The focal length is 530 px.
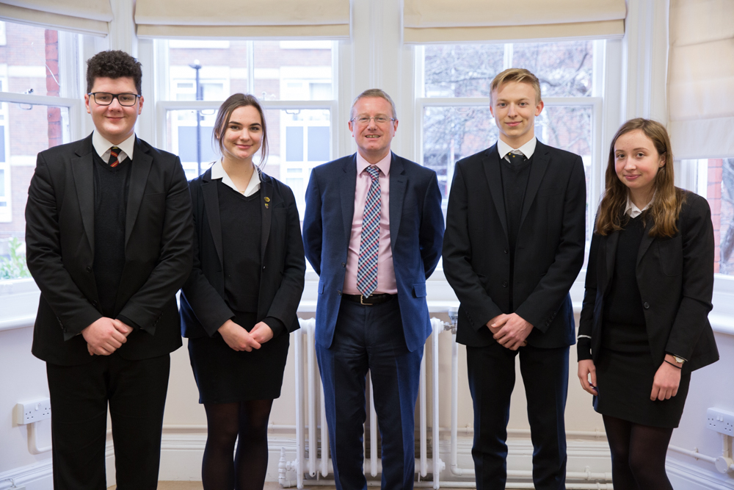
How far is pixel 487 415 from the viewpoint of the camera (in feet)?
6.35

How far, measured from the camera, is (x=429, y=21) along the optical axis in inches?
106

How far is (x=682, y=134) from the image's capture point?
260 cm

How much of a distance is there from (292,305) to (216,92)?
5.12ft

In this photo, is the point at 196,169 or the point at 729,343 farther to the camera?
the point at 196,169

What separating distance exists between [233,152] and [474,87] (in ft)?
5.03

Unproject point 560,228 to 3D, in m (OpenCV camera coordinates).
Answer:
(0.70, -0.06, 1.92)

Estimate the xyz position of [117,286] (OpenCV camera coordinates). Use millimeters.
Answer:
(-820, 135, 1752)

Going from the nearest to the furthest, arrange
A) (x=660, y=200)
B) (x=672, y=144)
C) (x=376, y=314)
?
(x=660, y=200) < (x=376, y=314) < (x=672, y=144)

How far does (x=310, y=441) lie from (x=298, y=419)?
13 cm

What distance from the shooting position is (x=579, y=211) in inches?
75.5

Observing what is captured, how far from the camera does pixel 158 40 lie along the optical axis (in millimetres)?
2938

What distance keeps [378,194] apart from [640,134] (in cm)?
95

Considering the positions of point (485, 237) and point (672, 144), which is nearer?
point (485, 237)

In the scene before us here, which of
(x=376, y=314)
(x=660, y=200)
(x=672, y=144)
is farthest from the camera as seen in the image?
(x=672, y=144)

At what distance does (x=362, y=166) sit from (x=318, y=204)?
0.81ft

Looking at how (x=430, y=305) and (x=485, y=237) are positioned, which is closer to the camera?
(x=485, y=237)

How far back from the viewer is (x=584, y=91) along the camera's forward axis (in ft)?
9.53

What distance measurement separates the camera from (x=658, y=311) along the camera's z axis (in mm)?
1692

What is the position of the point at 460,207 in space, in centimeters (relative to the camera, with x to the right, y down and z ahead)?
(35, -14, 198)

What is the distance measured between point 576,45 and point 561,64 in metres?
0.13

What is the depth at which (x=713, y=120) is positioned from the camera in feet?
8.17

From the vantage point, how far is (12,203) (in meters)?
2.72
